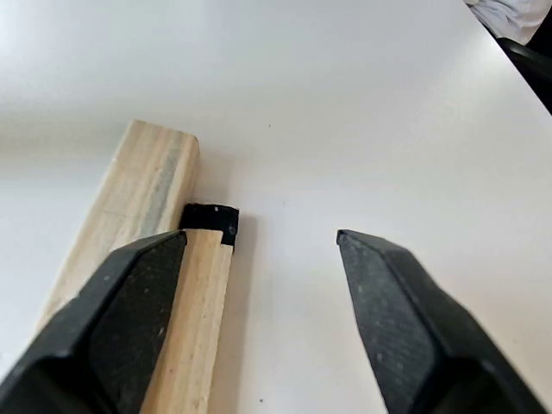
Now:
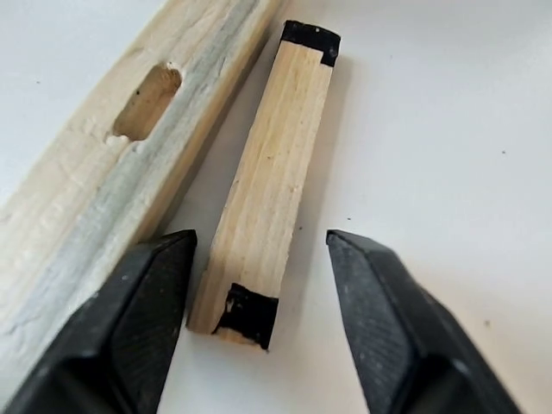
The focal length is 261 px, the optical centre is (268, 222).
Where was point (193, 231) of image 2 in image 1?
on the gripper
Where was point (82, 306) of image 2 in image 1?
on the gripper
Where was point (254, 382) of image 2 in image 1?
out of view
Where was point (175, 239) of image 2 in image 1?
on the gripper
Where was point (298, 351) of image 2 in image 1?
out of view
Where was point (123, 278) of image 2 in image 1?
on the gripper
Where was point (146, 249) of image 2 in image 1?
on the gripper
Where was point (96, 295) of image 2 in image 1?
on the gripper
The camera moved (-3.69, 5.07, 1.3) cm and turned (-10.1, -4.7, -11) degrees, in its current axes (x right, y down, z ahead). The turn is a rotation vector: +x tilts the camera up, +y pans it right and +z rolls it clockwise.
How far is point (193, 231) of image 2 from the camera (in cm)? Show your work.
Match in image 1: it moves with the camera, so can't triangulate
Depth by eye ≈ 9.5 cm
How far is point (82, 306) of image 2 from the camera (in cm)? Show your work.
Match in image 1: it moves with the camera, so can't triangulate
Depth by eye ≈ 5.7 cm
